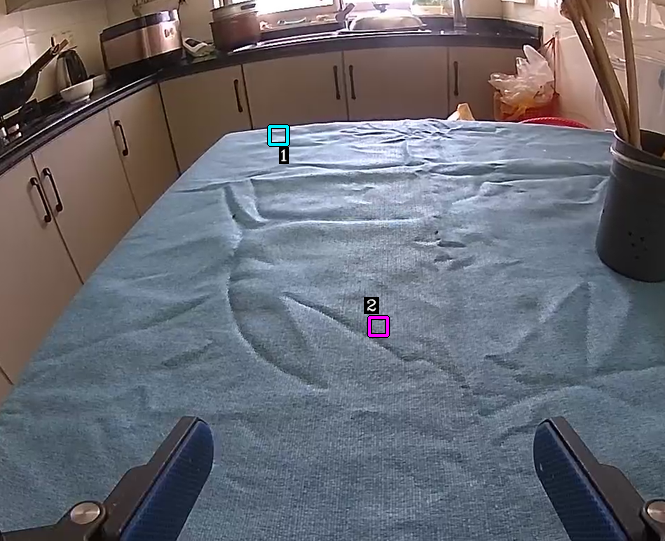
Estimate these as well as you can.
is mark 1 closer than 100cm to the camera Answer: yes
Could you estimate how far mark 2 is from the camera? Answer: 26.1cm
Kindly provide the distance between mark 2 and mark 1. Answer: 43.9cm
